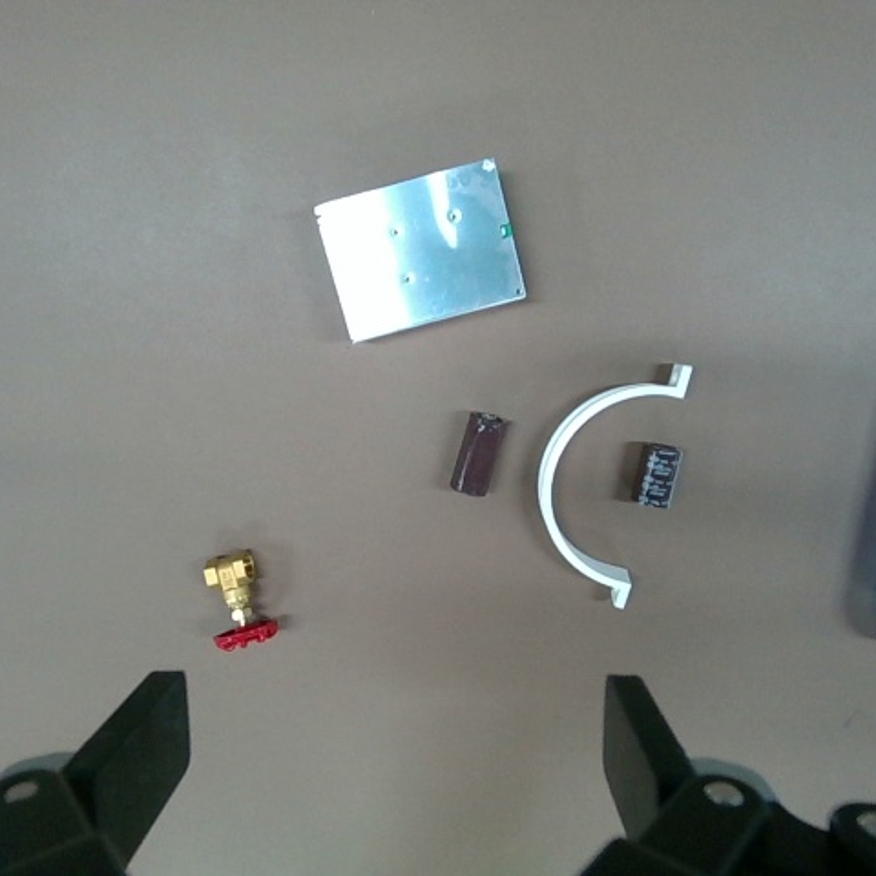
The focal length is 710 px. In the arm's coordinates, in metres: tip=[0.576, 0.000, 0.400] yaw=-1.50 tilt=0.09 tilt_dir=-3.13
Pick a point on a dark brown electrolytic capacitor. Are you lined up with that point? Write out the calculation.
Dark brown electrolytic capacitor: at (484, 427)
Spot straight below the gripper: (429, 435)
Offset right in the picture: about 0.043 m
Offset up in the picture: about 0.009 m
Picture right, in the arm's axes = (cos(yaw), sin(yaw)) = (cos(-1.50), sin(-1.50)) = (0.071, -0.997)
Picture up, in the arm's axes = (-sin(yaw), cos(yaw)) = (0.997, 0.071)
Move = offset right * picture right + offset up * picture up = 0.043 * (0.071, -0.997) + 0.009 * (0.997, 0.071) = (0.012, -0.042) m
Target = tip + move = (0.576, 0.000) + (0.012, -0.042) = (0.588, -0.042) m
Length of the move = sqrt(0.012^2 + (-0.042)^2) = 0.044 m
Lined up (within 0.02 m)? 0.044 >= 0.02, so no
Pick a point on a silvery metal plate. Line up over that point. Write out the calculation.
Silvery metal plate: at (420, 250)
Spot straight below the gripper: (429, 435)
Offset right in the picture: about -0.002 m
Offset up in the picture: about 0.139 m
Picture right, in the arm's axes = (cos(yaw), sin(yaw)) = (cos(-1.50), sin(-1.50)) = (0.071, -0.997)
Picture up, in the arm's axes = (-sin(yaw), cos(yaw)) = (0.997, 0.071)
Move = offset right * picture right + offset up * picture up = -0.002 * (0.071, -0.997) + 0.139 * (0.997, 0.071) = (0.138, 0.012) m
Target = tip + move = (0.576, 0.000) + (0.138, 0.012) = (0.714, 0.012) m
Length of the move = sqrt(0.138^2 + 0.012^2) = 0.139 m
Lined up to begin with (within 0.02 m)? 0.139 >= 0.02, so no
